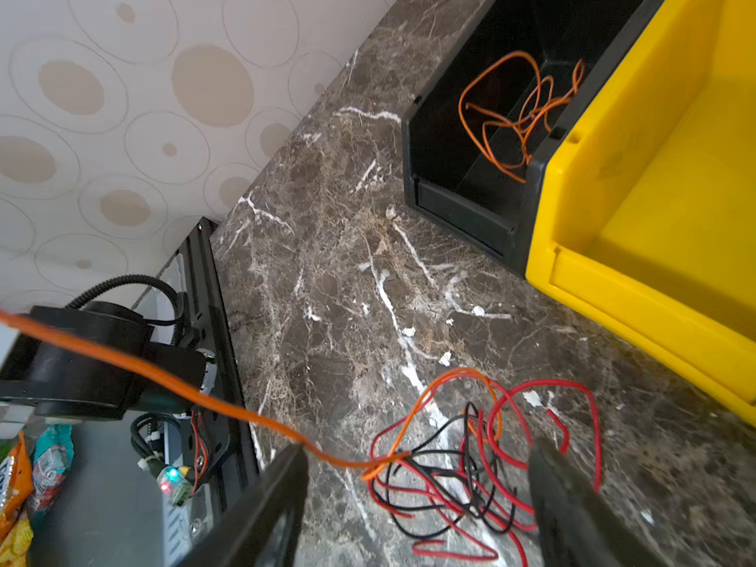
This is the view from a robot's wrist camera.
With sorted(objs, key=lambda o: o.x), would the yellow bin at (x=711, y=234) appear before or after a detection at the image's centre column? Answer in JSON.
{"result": "after"}

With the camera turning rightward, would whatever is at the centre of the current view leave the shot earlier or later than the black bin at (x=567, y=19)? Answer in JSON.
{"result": "earlier"}

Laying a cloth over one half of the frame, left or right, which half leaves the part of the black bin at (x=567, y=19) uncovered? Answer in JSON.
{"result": "left"}

